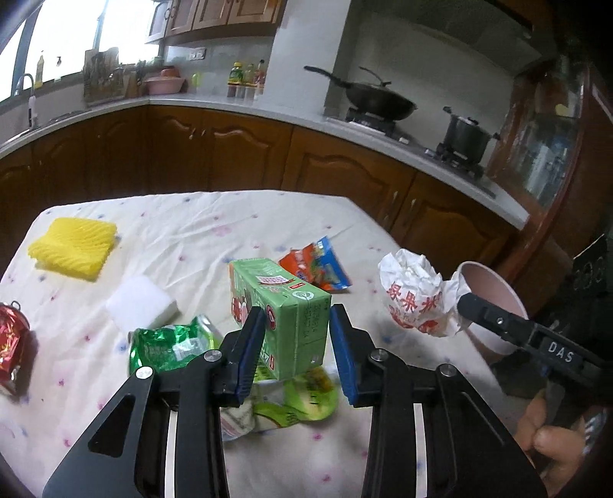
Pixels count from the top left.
**Okay, the spot at x=248, y=441 versus the spot at x=354, y=191: which one's closer to the camera? Reply in plain English.**
Of the spot at x=248, y=441 and the spot at x=354, y=191, the one in front from the camera's view is the spot at x=248, y=441.

**Okay, the spot at x=292, y=56 versus the spot at x=212, y=95: which one's closer to the camera? Reply in plain English.**
Of the spot at x=292, y=56 and the spot at x=212, y=95, the one in front from the camera's view is the spot at x=292, y=56.

**Okay, the spot at x=145, y=425 versus the spot at x=234, y=87: which one's closer to the camera? Reply in plain English.**
Of the spot at x=145, y=425 and the spot at x=234, y=87, the one in front from the camera's view is the spot at x=145, y=425.

**Give me the range from the camera to the spot at x=262, y=207. I need it in cm. Reply in plain English.**
From where the picture was taken, the spot at x=262, y=207 is about 39.1 cm away.

**How far is the spot at x=145, y=425 from the spot at x=248, y=441 (cm)? Reply in plain English.**
The spot at x=248, y=441 lies at a distance from the spot at x=145, y=425 of about 12.9 cm.

